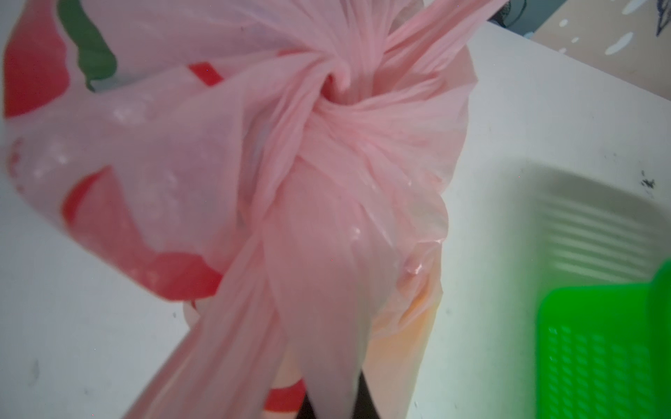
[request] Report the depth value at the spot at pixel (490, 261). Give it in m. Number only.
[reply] 0.23
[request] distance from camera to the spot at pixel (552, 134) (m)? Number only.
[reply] 0.28
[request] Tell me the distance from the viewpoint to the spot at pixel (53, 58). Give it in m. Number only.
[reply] 0.16
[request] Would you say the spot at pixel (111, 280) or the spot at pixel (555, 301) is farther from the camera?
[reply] spot at pixel (555, 301)
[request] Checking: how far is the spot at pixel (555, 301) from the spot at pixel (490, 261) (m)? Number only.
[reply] 0.06
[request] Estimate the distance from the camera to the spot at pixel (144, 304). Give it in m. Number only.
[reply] 0.16
